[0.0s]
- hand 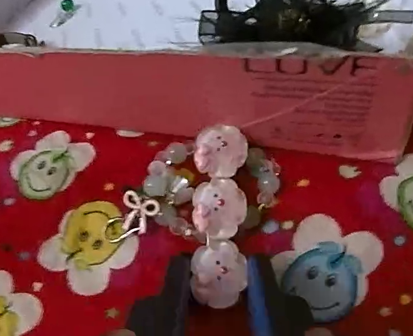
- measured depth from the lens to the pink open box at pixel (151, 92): 145 mm.
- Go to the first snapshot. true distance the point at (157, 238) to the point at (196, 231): 15 mm.
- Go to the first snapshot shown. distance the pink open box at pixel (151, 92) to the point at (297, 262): 83 mm.
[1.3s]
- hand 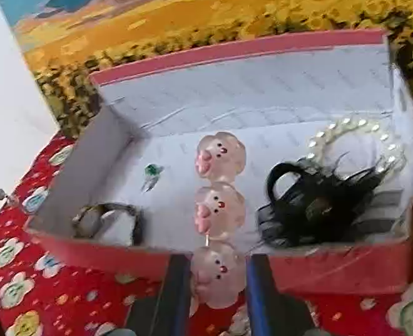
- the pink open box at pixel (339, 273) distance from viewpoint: 194 mm.
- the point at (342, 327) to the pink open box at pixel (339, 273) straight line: 36 mm.
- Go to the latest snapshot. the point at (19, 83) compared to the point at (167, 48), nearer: The point at (167, 48).
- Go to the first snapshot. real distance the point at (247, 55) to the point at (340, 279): 81 mm.
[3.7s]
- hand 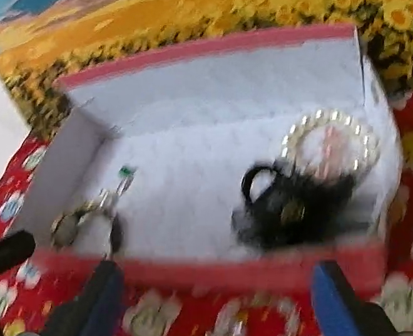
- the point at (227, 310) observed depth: 234 mm.
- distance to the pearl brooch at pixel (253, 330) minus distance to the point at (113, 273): 113 mm.
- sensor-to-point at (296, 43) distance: 273 mm.
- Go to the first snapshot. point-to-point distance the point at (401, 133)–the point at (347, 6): 60 mm.
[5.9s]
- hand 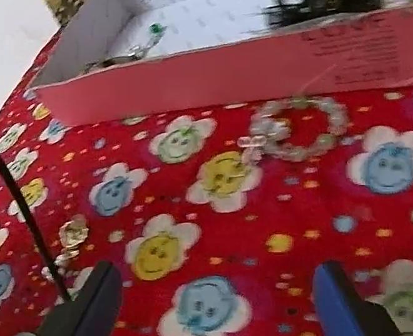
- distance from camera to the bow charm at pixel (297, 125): 209 mm.
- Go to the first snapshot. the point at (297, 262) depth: 128 mm.
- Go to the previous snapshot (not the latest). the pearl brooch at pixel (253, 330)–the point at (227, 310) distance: 23 mm.
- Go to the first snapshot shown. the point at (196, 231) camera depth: 139 mm.
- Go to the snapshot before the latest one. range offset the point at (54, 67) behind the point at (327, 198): 169 mm.
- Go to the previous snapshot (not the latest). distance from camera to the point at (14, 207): 395 mm.
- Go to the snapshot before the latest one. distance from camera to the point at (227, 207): 290 mm.
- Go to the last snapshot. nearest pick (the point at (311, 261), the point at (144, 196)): The point at (311, 261).
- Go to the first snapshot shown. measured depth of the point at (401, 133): 133 mm.
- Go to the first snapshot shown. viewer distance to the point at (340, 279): 122 mm.
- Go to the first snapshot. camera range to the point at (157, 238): 140 mm.
